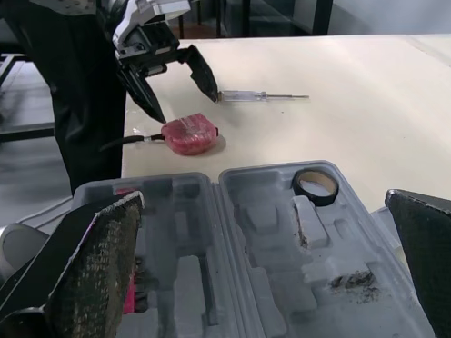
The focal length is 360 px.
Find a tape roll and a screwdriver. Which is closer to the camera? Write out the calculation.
Tape roll: at (318, 185), depth ≈ 33.4 cm
Screwdriver: at (227, 94), depth ≈ 49.2 cm
Compare the depths: 33.4 < 49.2
Answer: tape roll
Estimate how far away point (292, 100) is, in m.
0.495
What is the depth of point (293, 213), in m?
0.312
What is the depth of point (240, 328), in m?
0.224
